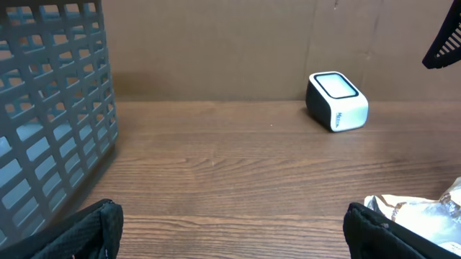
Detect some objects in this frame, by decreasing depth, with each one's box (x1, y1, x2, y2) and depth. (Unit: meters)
1. white and black cube: [305, 71, 368, 132]; 0.461 m
2. crumpled silver wrapper: [364, 177, 461, 256]; 0.264 m
3. gray plastic basket: [0, 0, 117, 248]; 0.248 m

